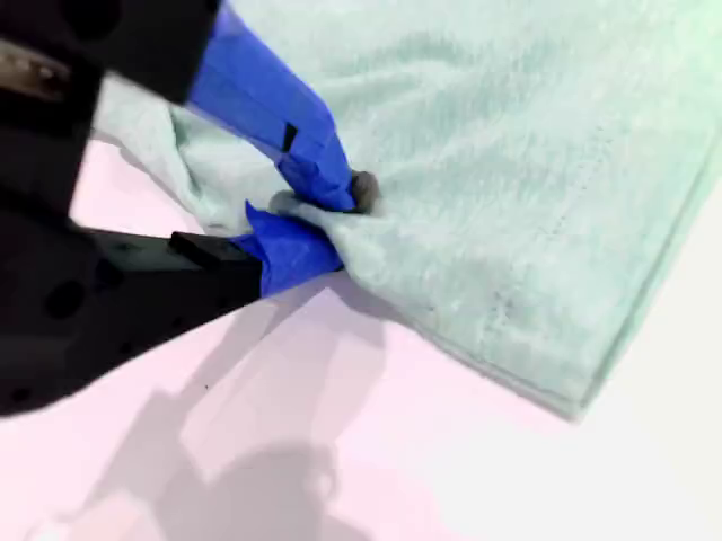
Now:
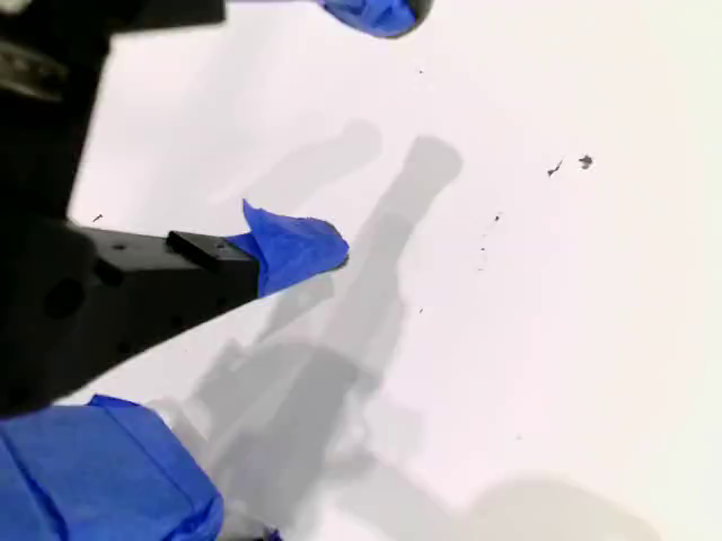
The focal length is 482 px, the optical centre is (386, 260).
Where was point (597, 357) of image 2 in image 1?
out of view
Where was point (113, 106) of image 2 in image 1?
out of view
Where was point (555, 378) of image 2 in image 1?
out of view
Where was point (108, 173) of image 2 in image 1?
out of view
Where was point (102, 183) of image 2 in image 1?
out of view
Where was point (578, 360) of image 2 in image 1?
out of view
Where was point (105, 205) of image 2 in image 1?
out of view
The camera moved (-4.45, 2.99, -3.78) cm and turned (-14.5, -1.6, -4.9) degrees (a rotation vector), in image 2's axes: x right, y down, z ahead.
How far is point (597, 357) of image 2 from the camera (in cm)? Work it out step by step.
In image 1: out of view, so can't triangulate
Depth by eye ≈ 13.1 cm
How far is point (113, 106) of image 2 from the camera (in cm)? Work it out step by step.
In image 1: out of view, so can't triangulate
Depth by eye ≈ 23.9 cm
